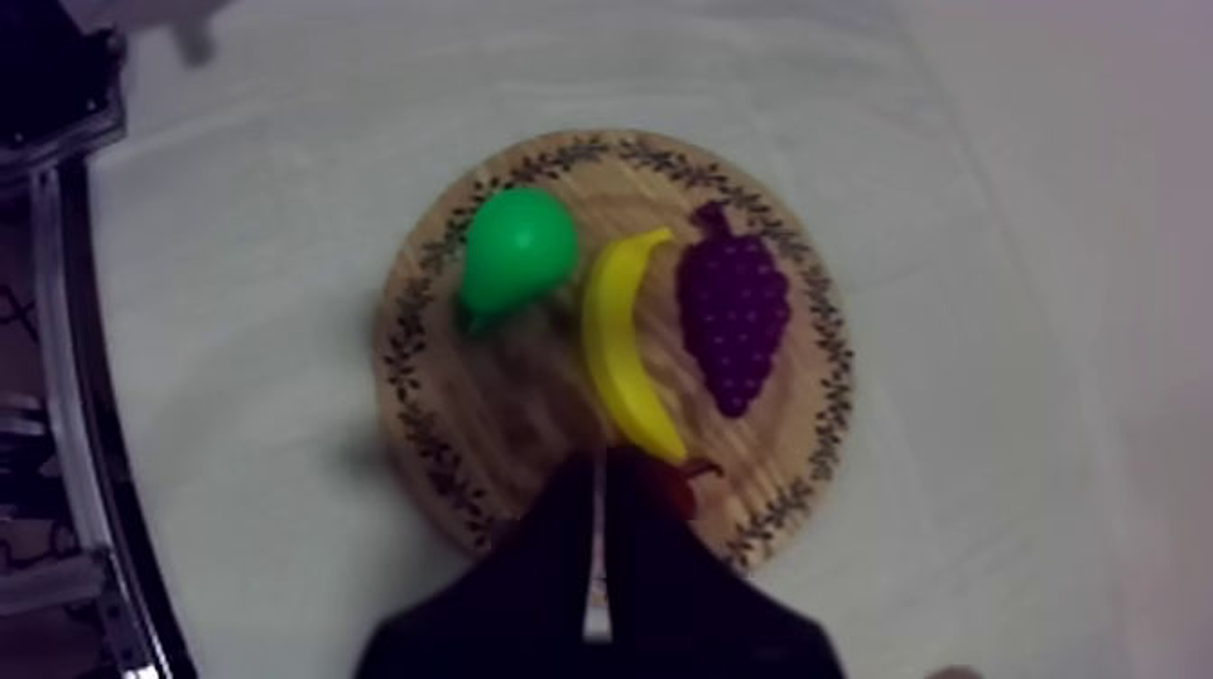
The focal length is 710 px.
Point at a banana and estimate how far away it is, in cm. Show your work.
Position in the image: (623, 369)
Endpoints: (623, 240), (639, 447)
Span in the image = sqrt((639 - 623)^2 + (447 - 240)^2) = 208 px
Real span: about 12.3 cm
Depth = focal length * real span / span in the image = 710 * 12.3 / 208 = 42.0 cm
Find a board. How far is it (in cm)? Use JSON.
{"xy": [524, 405], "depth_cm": 41.5}
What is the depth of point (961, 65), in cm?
52.4
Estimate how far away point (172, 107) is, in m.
0.394
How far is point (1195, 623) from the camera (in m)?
0.421
